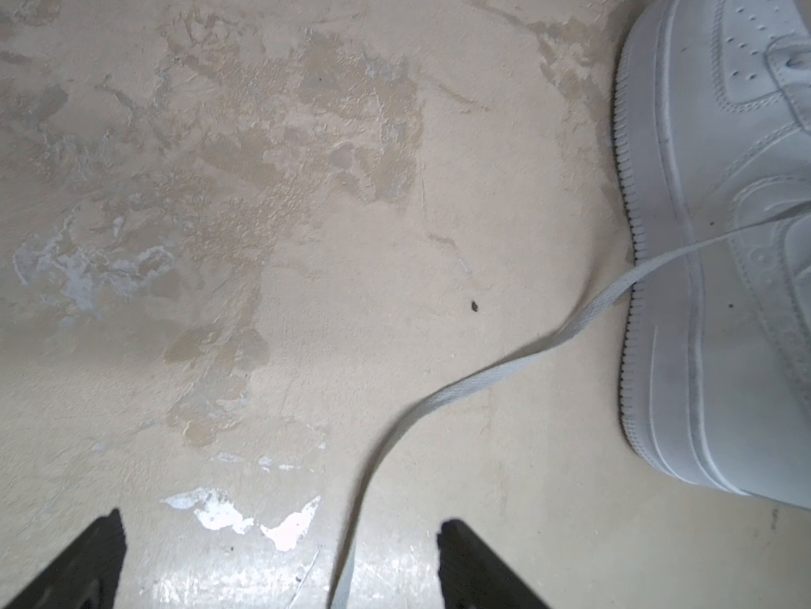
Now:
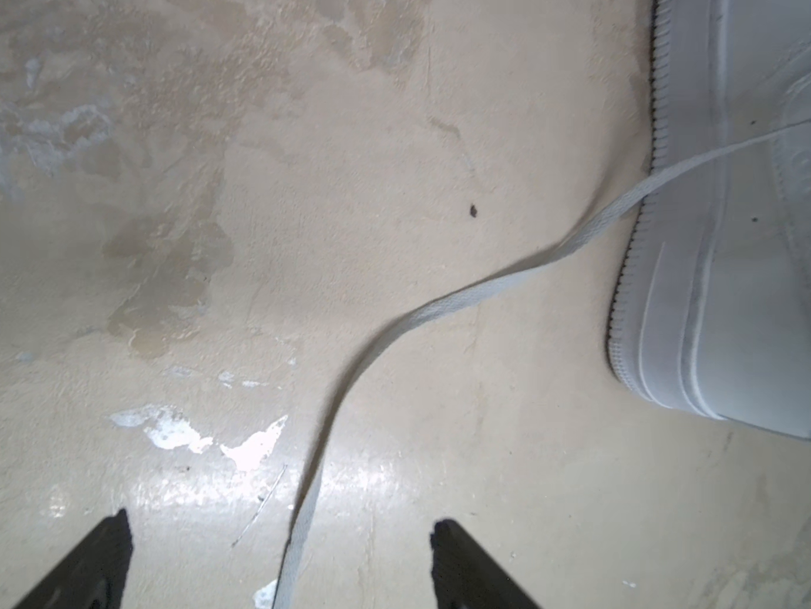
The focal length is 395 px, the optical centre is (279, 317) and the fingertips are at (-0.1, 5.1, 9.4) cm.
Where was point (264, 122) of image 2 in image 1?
[292, 248]
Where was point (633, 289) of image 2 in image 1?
[637, 368]
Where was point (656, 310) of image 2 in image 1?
[660, 387]
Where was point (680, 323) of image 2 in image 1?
[683, 400]
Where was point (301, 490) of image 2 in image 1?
[336, 572]
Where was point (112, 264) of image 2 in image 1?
[171, 367]
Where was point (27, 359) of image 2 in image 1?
[101, 449]
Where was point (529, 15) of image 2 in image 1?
[504, 148]
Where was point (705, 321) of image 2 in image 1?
[705, 398]
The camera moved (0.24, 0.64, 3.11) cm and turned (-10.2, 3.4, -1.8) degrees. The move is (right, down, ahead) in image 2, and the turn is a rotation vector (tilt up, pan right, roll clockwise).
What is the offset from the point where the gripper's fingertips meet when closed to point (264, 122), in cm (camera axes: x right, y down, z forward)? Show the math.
In image 1: (292, 248)
Lens distortion: small, but non-square pixels can throw off triangulation
Estimated depth ≈ 16.0 cm
Right of the camera ≈ -0.6 cm
Down from the camera ≈ -7.4 cm
From the fingertips = (right, down, depth) - fingertips = (-0.6, -7.4, 16.0) - (-0.1, 5.1, 9.4) = (-0.5, -12.5, 6.6) cm
Between the fingers? no
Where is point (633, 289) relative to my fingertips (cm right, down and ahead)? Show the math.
In image 1: (637, 368)
Lens distortion: small
Without the rotation = (637, 368) rotated by (10.2, -3.4, 1.8) degrees = (593, 307)
Shift in x = 593 - 633 = -40 px
Pixels from centre = 593 - 279 = 314 px
Depth = (focal length × move right - pixels from centre × move ahead) / shift = (395 × 0.24 - 314 × 3.11) / (-40) = (94.8 - 976.54) / (-40) = -881.74 / (-40) = 22.0 cm
Right of the camera ≈ 19.9 cm
Down from the camera ≈ -1.5 cm
From the fingertips = (right, down, depth) - fingertips = (19.9, -1.5, 22.0) - (-0.1, 5.1, 9.4) = (20.0, -6.6, 12.6) cm
Between the fingers? no
